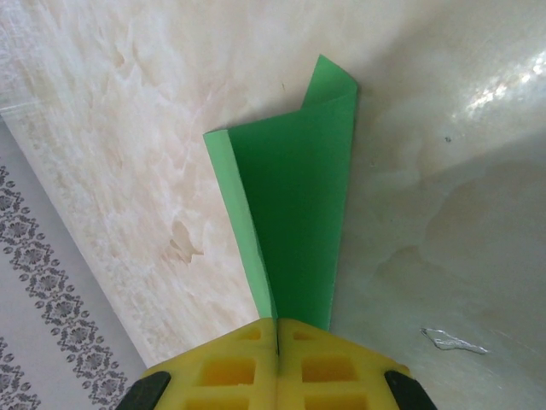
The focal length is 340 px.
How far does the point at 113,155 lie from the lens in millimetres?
243

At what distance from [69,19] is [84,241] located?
41.6 cm

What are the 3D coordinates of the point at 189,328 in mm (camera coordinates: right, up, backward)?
(-72, -104, -291)

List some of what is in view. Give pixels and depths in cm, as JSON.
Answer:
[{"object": "paper", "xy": [299, 222], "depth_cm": 9.7}]

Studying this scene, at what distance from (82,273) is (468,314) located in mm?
745

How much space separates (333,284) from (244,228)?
50mm

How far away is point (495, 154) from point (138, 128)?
6.90 inches

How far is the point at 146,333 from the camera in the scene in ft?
1.566

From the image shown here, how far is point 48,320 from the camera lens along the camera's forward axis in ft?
2.081

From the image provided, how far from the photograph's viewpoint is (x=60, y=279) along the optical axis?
65.9 centimetres

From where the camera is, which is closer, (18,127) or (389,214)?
(389,214)

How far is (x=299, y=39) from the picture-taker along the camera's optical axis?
0.088m

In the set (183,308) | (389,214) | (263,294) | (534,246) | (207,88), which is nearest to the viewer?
(534,246)

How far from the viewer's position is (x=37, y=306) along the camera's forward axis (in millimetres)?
631

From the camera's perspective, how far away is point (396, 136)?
0.265 feet

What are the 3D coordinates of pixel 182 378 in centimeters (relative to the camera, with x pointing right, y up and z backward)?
(-1.7, -3.2, -6.2)

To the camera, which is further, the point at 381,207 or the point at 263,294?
the point at 263,294

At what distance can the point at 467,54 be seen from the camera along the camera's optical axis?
0.207 feet
